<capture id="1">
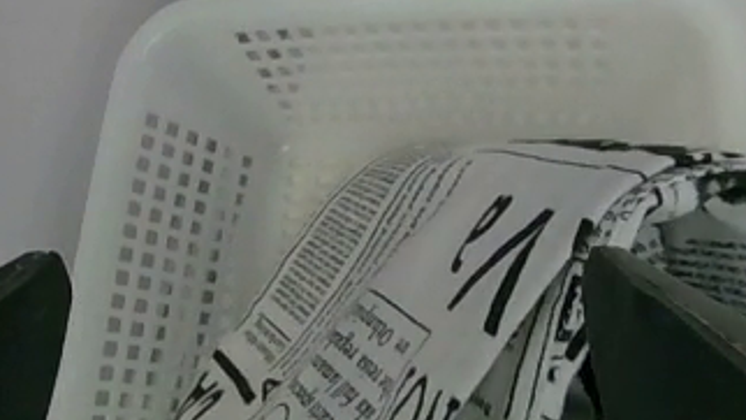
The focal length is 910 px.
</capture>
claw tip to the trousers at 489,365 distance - 0.12 meters
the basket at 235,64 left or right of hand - left
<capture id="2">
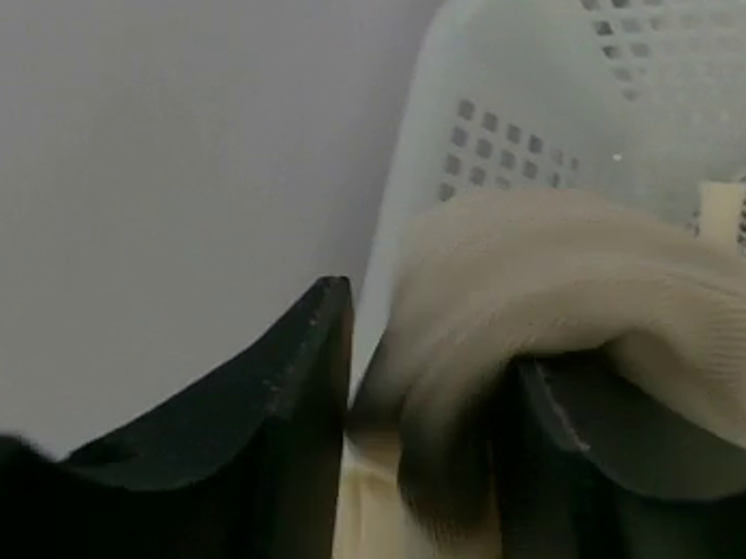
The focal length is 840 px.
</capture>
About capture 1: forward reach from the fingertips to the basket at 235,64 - 0.23 meters
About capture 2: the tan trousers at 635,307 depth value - 0.10 meters
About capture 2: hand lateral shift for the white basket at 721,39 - right 0.10 meters
